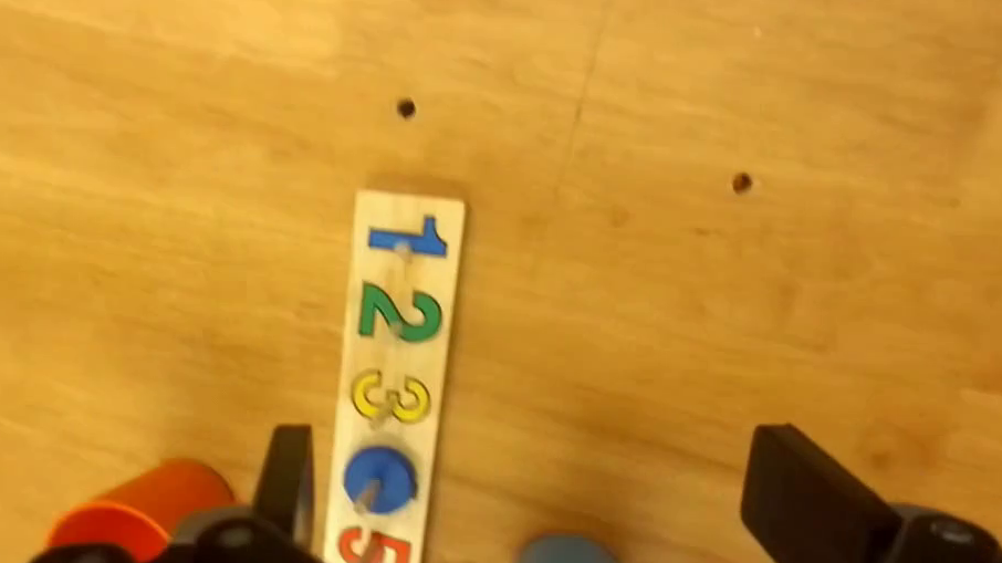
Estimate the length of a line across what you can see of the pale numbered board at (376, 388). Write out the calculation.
Real size ≈ 5.4 cm
Endpoints: (340, 385), (443, 396)
Size in pixels = √((443 - 340)² + (396 - 385)²) = 104 px
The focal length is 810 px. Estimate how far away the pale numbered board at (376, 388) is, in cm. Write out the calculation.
Distance = focal length × real size / size in pixels = 810 × 5.4 / 104 = 42.1 cm
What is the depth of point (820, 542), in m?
0.135
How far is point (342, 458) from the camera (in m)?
0.434
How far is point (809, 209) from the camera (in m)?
0.360
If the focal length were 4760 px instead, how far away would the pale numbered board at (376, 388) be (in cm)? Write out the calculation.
Distance = focal length × real size / size in pixels = 4760 × 5.4 / 104 = 247.2 cm
